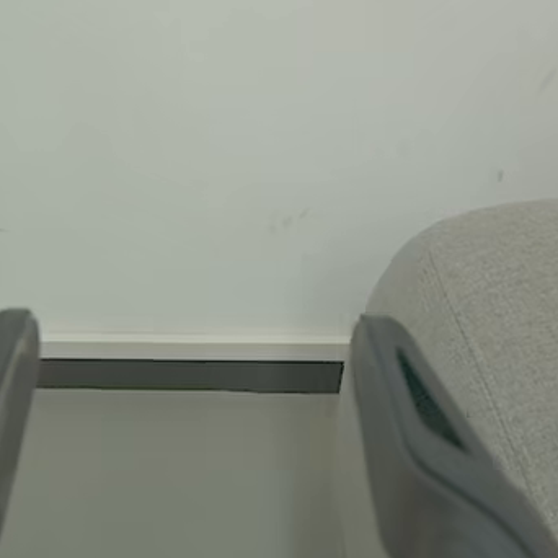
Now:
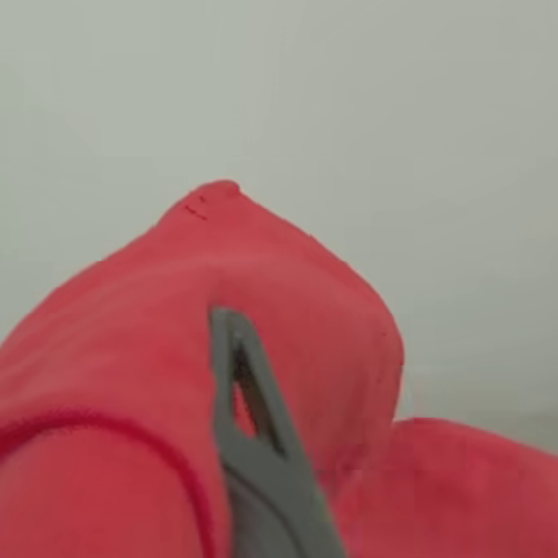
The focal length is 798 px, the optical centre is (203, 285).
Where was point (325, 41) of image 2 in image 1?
out of view
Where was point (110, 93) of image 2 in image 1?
out of view
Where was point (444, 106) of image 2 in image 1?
out of view
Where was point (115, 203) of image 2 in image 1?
out of view
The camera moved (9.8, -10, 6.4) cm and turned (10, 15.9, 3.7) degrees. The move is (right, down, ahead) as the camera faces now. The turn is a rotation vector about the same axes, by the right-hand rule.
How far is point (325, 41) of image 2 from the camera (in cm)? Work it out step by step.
In image 1: out of view, so can't triangulate
Depth ~ 63.5 cm
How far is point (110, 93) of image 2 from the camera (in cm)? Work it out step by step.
In image 1: out of view, so can't triangulate
Depth ~ 61.6 cm
